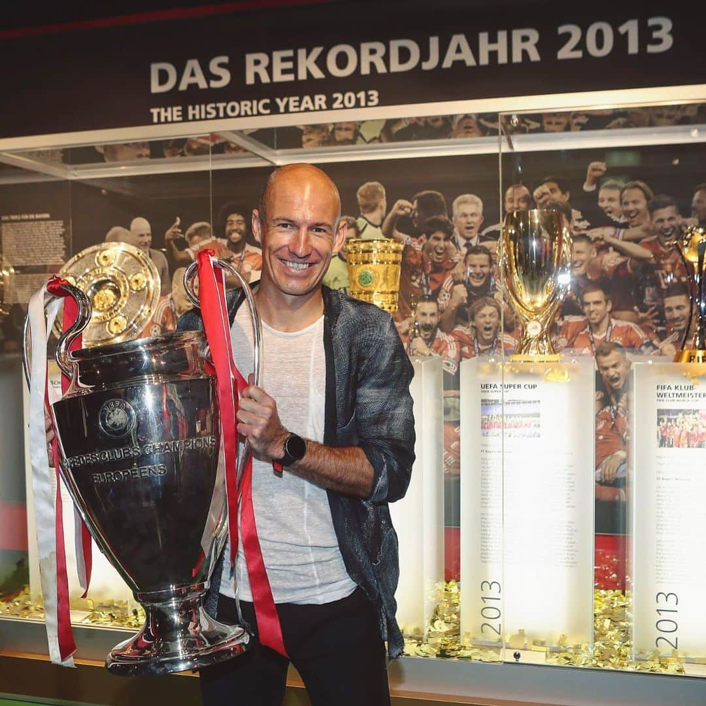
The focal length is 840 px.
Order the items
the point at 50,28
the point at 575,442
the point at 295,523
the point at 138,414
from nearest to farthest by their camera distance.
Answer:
the point at 138,414 → the point at 295,523 → the point at 575,442 → the point at 50,28

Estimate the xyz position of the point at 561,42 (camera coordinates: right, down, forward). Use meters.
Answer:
(0.76, -1.14, 3.08)

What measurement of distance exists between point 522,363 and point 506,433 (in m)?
0.20

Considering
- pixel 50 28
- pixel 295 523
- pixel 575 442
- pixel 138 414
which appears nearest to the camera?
pixel 138 414

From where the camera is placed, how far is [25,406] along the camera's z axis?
2.69 meters

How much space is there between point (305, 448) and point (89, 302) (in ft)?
1.35

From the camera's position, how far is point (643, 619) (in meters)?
2.24

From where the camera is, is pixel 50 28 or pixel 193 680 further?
pixel 50 28

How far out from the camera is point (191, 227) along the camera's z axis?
255 cm

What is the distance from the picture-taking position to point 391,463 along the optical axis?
143 cm

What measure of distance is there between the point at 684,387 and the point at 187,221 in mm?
1492

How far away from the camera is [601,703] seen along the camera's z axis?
2.19 meters

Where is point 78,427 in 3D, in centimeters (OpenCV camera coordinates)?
(-39, 11, 121)

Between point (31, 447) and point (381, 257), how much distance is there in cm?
119

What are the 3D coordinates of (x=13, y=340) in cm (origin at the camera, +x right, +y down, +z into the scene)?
(-110, -4, 272)

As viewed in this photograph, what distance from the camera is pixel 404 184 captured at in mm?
2447

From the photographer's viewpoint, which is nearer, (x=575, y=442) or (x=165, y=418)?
(x=165, y=418)

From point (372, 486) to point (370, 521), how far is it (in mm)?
125

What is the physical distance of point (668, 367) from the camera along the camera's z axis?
2.18 m

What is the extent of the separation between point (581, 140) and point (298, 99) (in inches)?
58.7

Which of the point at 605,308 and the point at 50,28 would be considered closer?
the point at 605,308

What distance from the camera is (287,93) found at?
11.2ft

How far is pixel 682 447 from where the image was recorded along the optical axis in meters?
2.18
